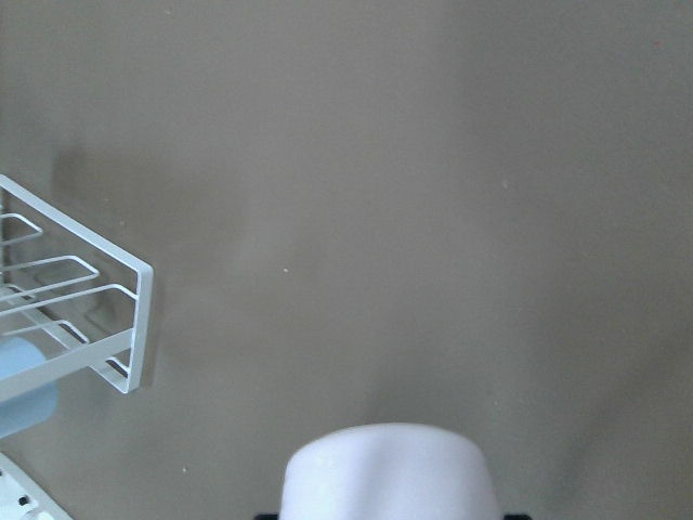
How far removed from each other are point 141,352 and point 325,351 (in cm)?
19.8

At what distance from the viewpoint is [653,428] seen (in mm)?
257

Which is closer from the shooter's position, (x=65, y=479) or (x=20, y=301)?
(x=20, y=301)

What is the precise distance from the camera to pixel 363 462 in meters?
0.124

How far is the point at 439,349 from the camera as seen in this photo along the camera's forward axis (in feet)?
1.010

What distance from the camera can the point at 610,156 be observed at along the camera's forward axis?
23.9 centimetres

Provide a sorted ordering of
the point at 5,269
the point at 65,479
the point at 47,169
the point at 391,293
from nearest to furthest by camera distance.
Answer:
the point at 391,293 < the point at 47,169 < the point at 5,269 < the point at 65,479

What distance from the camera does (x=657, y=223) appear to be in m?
0.236

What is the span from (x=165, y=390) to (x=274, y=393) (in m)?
0.129

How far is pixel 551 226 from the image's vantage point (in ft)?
0.850

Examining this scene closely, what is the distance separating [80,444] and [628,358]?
0.554 metres

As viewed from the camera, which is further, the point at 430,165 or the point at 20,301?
the point at 20,301

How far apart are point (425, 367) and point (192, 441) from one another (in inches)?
9.91

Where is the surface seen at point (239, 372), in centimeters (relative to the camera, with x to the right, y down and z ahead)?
(-8.6, 9.1, 39.9)

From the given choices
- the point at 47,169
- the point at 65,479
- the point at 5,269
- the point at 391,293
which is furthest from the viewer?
the point at 65,479

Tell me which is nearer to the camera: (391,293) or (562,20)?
(562,20)

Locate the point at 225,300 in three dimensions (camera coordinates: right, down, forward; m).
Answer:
(-0.095, 0.033, 0.388)

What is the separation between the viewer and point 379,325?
32.5 centimetres

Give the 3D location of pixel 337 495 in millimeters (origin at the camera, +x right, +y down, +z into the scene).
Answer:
(-3, 58, 122)

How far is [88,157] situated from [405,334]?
1.029 feet

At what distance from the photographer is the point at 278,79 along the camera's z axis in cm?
31.8

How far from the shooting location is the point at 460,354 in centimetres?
30.2

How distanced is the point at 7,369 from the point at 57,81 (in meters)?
0.241
